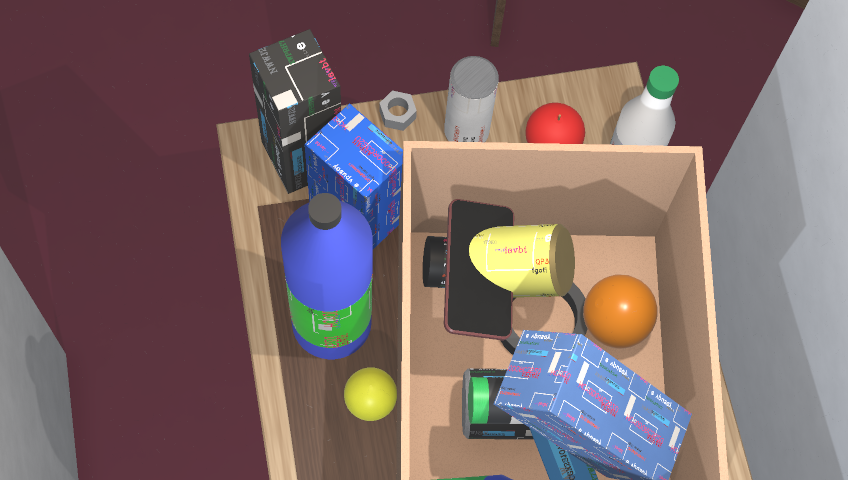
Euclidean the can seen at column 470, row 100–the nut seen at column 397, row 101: 0.15 meters
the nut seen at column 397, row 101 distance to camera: 1.70 meters
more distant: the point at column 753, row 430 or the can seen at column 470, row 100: the point at column 753, row 430
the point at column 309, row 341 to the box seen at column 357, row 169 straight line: 0.20 meters
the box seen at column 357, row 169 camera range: 1.49 meters
